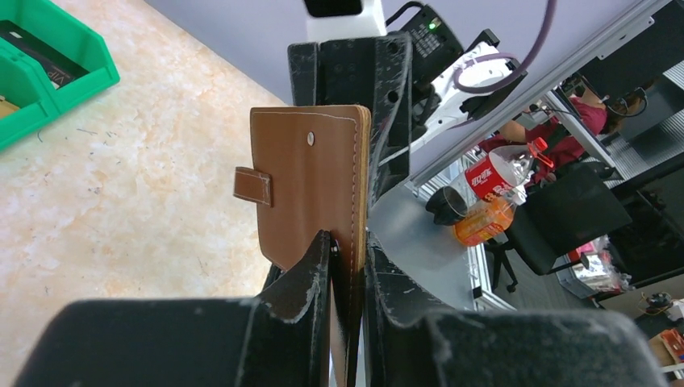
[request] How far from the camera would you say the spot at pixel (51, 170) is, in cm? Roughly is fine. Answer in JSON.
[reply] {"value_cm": 44}
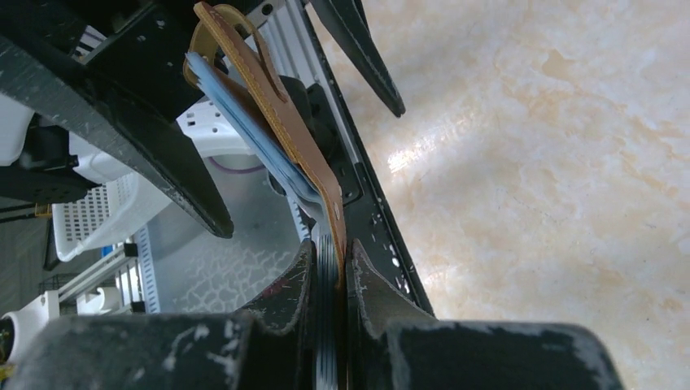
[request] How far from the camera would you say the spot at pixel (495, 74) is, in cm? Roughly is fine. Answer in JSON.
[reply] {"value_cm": 42}
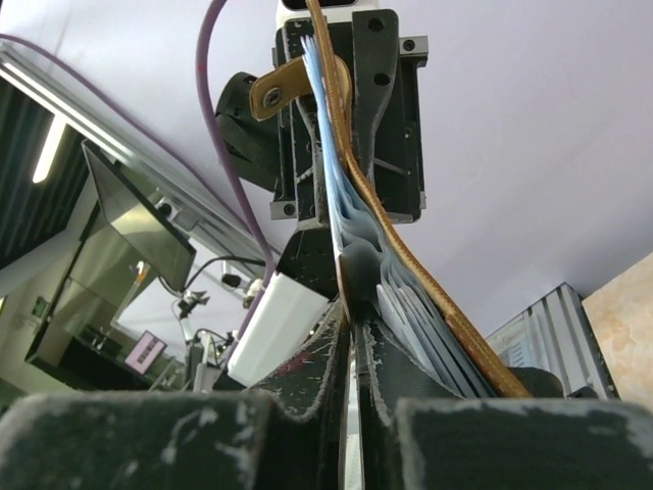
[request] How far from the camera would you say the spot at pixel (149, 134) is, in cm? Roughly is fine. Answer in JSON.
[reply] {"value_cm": 73}
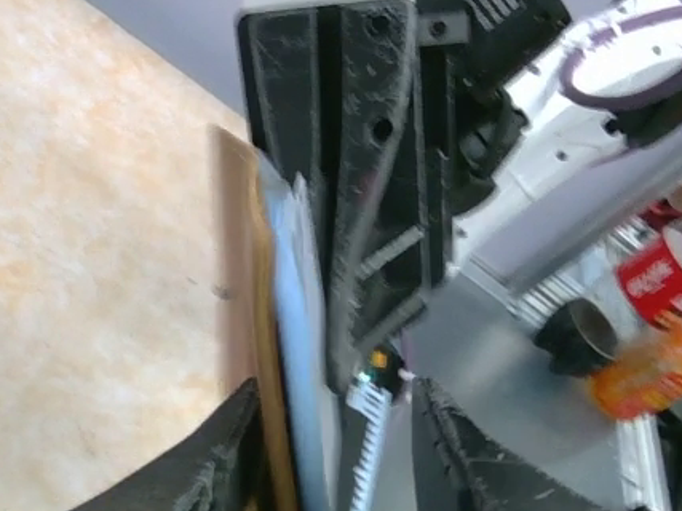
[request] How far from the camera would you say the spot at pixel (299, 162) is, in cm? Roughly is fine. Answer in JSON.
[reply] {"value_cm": 22}
